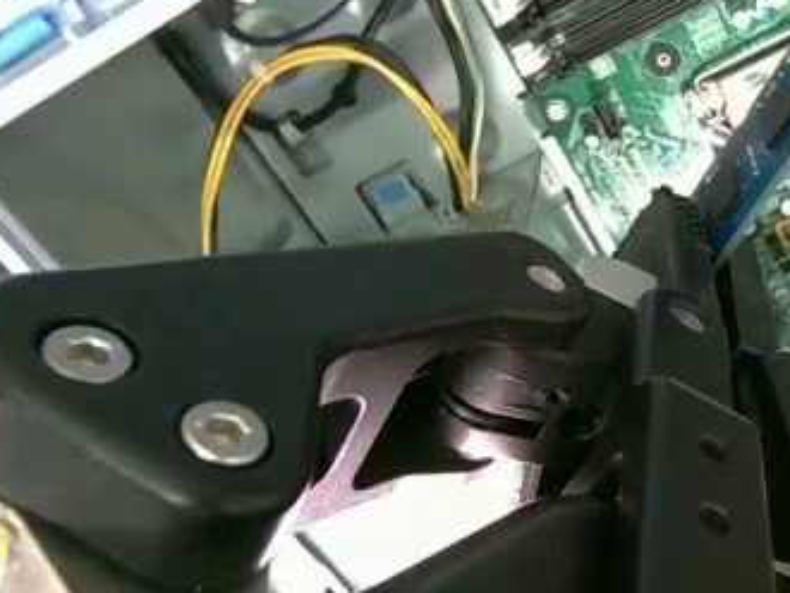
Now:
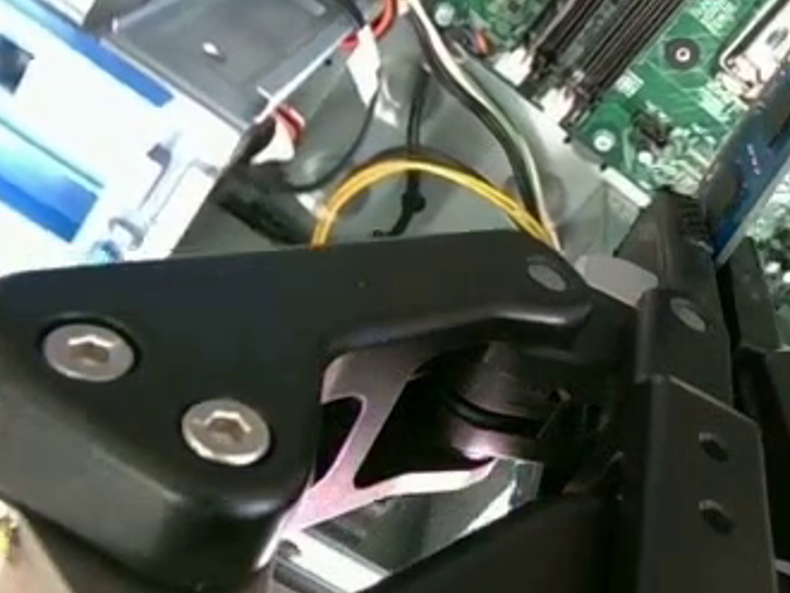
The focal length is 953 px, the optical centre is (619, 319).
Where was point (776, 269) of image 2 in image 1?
hidden
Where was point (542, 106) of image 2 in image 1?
[512, 54]
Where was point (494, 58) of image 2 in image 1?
out of view
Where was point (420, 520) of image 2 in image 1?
hidden
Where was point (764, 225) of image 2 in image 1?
hidden
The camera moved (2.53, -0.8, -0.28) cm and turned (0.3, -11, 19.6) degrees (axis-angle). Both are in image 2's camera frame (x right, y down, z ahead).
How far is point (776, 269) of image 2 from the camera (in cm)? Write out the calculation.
Same point in image 1: hidden, so can't triangulate
Depth: about 38.0 cm
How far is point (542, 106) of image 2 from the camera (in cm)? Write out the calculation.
Same point in image 1: (512, 54)
Lens distortion: small
With the camera's turn undone = (512, 54) rotated by (-0.3, 11, -19.6) degrees = (611, 82)
Disparity in x = 611 - 542 = 69 px
Pixels from centre = 611 - 619 = -8 px
Depth = (focal length * move right - pixels from centre * move ahead) / disparity = (953 * 2.53 - (-8) * (-0.28)) / 69 = (2411.09 - 2.24) / 69 = 2408.85 / 69 = 34.9 cm
